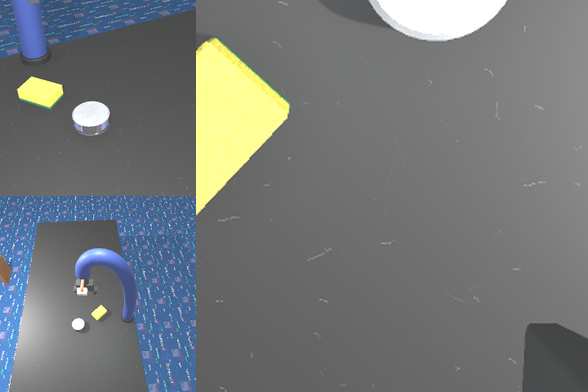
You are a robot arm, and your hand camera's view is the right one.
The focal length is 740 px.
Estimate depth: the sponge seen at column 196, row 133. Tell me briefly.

About 16.0 inches from the camera.

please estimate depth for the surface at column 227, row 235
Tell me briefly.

Roughly 18.2 inches from the viewpoint.

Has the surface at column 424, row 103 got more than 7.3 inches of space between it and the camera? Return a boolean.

true

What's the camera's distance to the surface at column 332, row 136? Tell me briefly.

Around 17.7 inches.

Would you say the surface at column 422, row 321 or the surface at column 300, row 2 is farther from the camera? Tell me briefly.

It's the surface at column 422, row 321.

